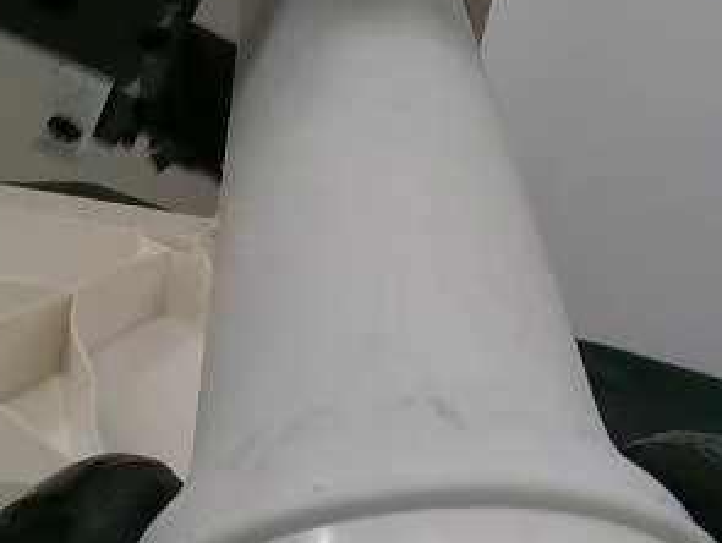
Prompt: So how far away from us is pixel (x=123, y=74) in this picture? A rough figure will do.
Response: 11 cm

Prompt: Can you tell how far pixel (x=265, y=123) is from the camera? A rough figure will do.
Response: 11 cm

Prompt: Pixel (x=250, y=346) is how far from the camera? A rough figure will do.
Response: 8 cm

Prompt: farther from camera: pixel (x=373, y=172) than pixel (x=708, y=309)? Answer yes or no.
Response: no

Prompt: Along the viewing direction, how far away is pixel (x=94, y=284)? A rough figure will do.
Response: 41 cm

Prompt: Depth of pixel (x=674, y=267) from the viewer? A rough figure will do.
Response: 54 cm

